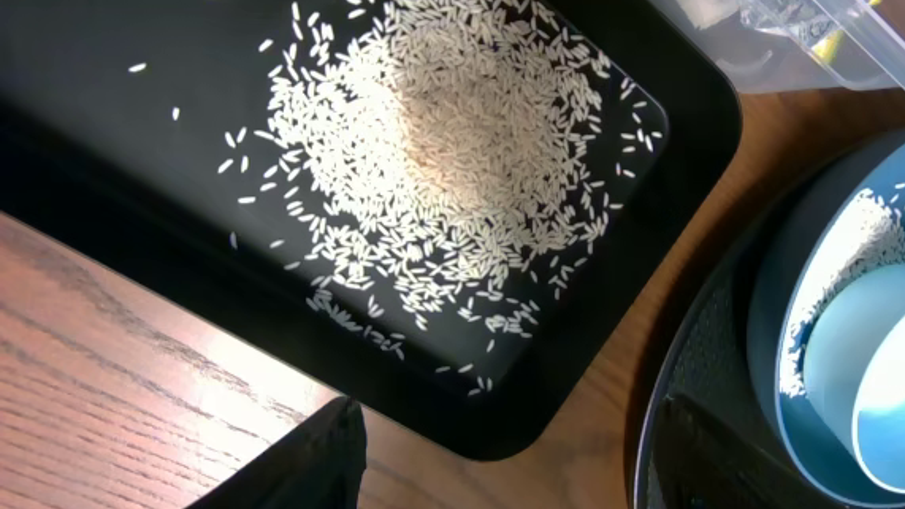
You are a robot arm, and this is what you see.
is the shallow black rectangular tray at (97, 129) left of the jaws yes
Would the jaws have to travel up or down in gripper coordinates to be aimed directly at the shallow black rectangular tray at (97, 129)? up
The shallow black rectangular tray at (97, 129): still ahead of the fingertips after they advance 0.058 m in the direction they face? yes
